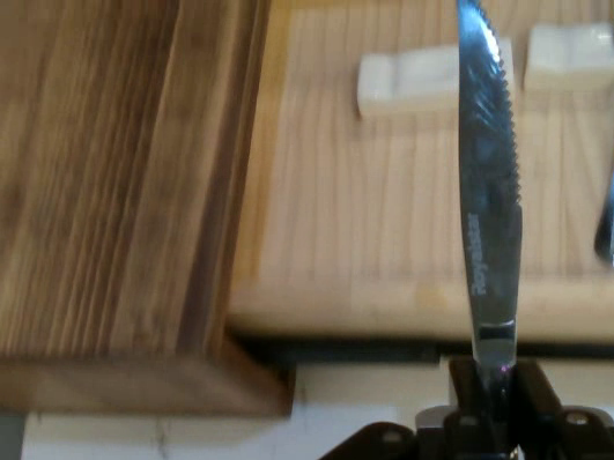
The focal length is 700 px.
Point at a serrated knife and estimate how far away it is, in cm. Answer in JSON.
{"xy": [489, 172], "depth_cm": 15.7}
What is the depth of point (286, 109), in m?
0.501
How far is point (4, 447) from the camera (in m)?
0.482
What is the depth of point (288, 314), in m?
0.351
